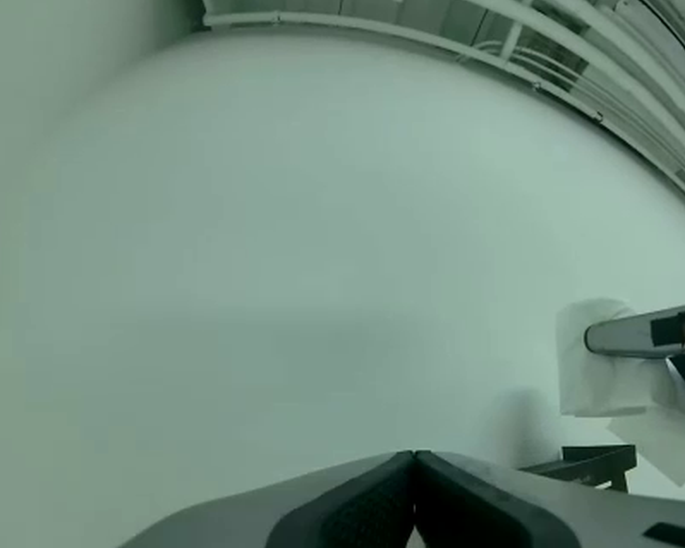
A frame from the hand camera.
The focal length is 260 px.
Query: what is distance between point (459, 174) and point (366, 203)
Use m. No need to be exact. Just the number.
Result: 0.21
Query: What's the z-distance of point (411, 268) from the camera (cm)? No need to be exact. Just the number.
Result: 32
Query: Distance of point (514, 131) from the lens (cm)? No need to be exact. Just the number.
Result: 63
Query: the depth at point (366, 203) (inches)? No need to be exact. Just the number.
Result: 15
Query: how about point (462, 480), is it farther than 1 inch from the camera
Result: yes
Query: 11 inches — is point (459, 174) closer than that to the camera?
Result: no
